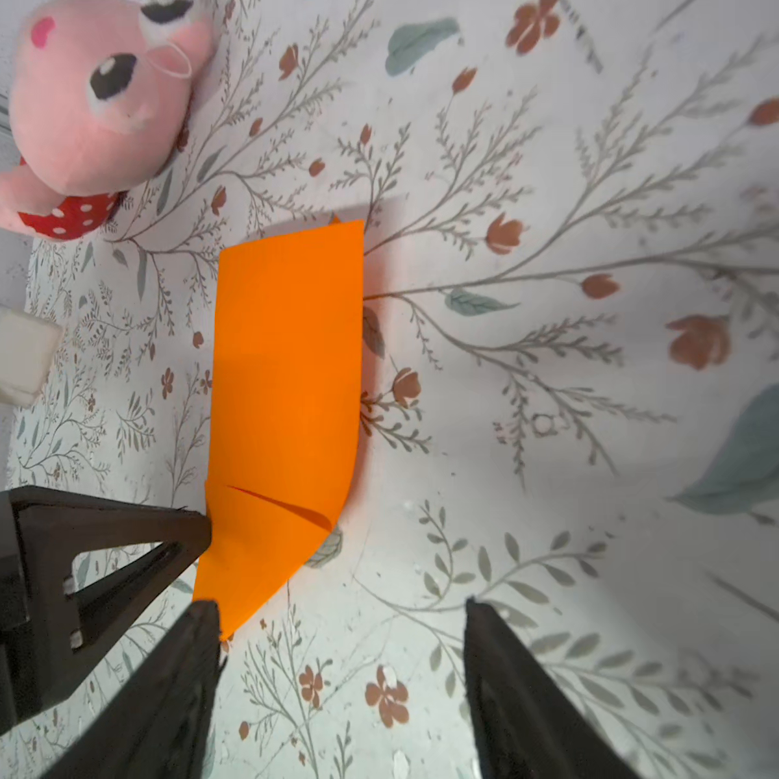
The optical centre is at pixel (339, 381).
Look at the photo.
Q: What is the position of the pink plush toy relative to the gripper's fingertip point, as x, y, z in centimeters with camera axes x right, y down, z forward?
A: (-12.0, -20.6, 13.2)
